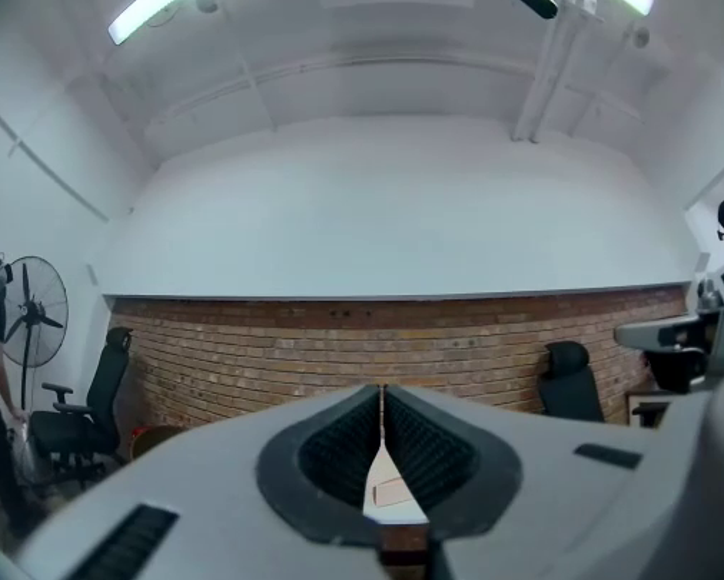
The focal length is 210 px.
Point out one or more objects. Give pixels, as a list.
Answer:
- folder (385, 491)

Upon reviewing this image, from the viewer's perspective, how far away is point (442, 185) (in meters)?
1.203

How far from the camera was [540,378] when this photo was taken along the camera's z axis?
77.0 cm

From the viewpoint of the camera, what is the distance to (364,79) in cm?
127.7

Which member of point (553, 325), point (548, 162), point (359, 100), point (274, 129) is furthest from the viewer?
point (274, 129)

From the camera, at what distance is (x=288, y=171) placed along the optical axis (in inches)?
55.91

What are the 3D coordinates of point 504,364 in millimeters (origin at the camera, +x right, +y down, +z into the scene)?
(718, 392, 945)

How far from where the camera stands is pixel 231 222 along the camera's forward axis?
132.1 centimetres

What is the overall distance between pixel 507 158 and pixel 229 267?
206.1 centimetres

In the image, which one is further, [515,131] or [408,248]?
[515,131]

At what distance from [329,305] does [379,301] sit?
27.6 centimetres

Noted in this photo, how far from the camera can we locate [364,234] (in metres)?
1.147

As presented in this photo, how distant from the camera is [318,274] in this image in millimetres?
1102

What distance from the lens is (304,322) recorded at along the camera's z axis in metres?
1.169

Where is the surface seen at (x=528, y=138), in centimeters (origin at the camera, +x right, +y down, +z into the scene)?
(138.6, -126.5, 125.2)

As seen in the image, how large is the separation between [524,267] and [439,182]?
0.723 metres

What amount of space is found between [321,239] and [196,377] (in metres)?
1.146

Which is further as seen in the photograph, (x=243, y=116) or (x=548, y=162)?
(x=243, y=116)
